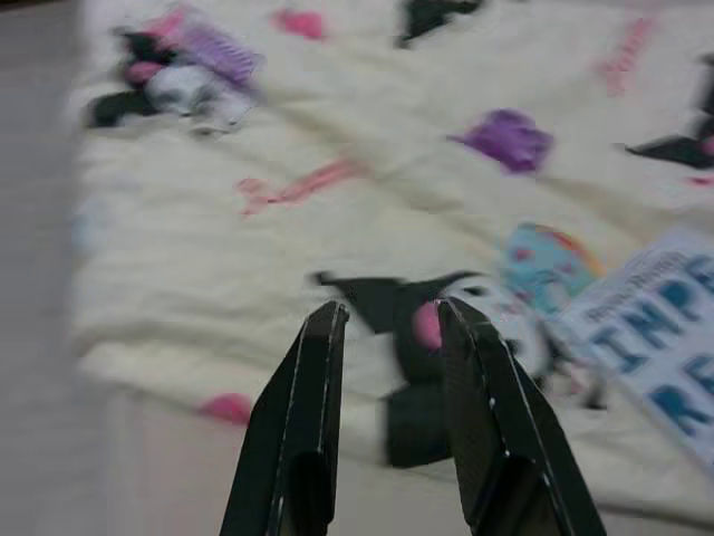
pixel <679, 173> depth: 47.3cm
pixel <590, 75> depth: 55.0cm
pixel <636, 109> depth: 53.6cm
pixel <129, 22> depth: 57.5cm
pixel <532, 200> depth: 46.0cm
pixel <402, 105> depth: 51.2cm
